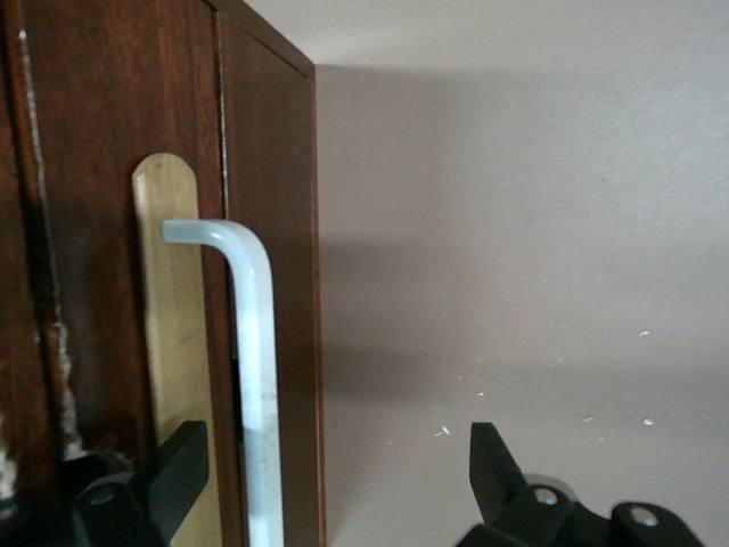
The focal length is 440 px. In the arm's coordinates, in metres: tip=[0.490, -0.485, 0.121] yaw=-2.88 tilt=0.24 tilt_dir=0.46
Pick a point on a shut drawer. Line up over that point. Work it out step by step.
Shut drawer: at (103, 285)
Where the gripper would land: (397, 347)
Error right in the picture ≈ -0.052 m
Error up in the picture ≈ 0.067 m
Picture right, in the arm's axes = (cos(yaw), sin(yaw)) = (cos(-2.88), sin(-2.88)) = (-0.966, -0.259)
Picture up, in the arm's axes = (-sin(yaw), cos(yaw)) = (0.259, -0.966)
Move = error right · picture right + error up · picture up = -0.052 · (-0.966, -0.259) + 0.067 · (0.259, -0.966) = (0.068, -0.051) m
Target = tip + move = (0.490, -0.485) + (0.068, -0.051) = (0.558, -0.536) m
Length of the move = √(0.068² + (-0.051)²) = 0.085 m
Lined up to begin with (within 0.02 m)? 0.085 ≥ 0.02, so no
